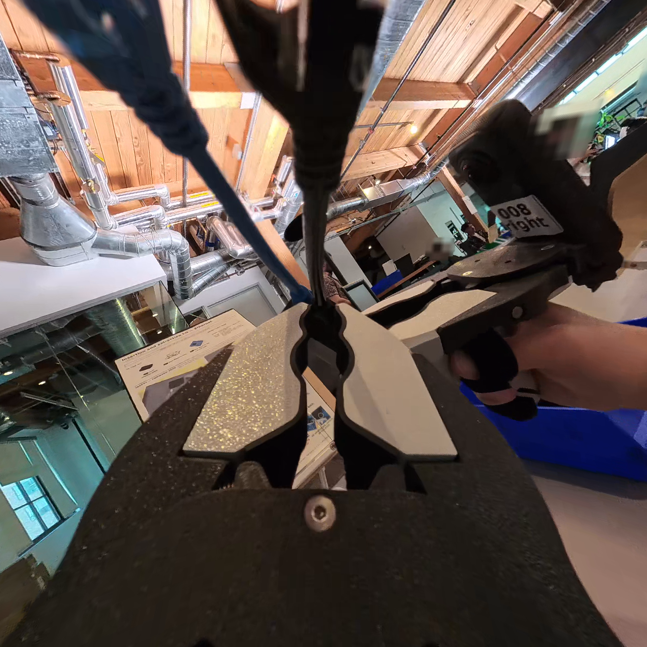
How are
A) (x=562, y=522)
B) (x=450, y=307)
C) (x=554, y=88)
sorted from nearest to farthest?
(x=450, y=307), (x=562, y=522), (x=554, y=88)

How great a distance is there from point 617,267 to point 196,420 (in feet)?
0.77

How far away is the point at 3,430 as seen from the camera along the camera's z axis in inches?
169.24

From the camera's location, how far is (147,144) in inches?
101.26

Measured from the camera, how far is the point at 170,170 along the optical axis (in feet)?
9.72

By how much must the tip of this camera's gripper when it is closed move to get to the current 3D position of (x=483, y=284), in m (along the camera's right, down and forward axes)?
(0.096, -0.015, 0.017)

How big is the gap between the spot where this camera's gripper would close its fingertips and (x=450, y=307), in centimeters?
7.0

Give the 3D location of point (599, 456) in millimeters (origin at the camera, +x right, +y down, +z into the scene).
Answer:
(316, 152, 311)

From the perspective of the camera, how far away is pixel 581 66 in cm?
413.7

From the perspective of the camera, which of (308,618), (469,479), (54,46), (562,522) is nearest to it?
(308,618)

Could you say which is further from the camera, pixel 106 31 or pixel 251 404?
pixel 251 404

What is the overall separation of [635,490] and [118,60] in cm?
49.8

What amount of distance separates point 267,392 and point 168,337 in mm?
659

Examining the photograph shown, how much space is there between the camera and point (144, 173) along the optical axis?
281.8 cm

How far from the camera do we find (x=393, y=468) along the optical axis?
0.198 feet

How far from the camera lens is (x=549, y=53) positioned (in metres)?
3.96

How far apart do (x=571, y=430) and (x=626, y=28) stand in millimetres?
6649

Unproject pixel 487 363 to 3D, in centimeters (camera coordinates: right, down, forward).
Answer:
(8.7, 2.1, 14.3)

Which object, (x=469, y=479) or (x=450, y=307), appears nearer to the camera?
(x=469, y=479)

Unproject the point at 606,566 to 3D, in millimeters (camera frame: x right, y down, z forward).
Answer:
(261, 224, 251)

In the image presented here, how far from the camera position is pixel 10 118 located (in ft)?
4.51

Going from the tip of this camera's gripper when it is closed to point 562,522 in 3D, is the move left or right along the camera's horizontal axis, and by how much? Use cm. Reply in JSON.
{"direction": "right", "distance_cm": 26.9}

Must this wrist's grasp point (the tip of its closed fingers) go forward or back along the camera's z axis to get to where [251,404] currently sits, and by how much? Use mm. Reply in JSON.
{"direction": "back", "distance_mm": 70}

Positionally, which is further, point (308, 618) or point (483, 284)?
point (483, 284)

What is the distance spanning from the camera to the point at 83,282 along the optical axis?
239.8 cm

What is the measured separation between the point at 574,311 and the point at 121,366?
0.71 meters

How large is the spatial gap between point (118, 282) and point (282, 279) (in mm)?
3064
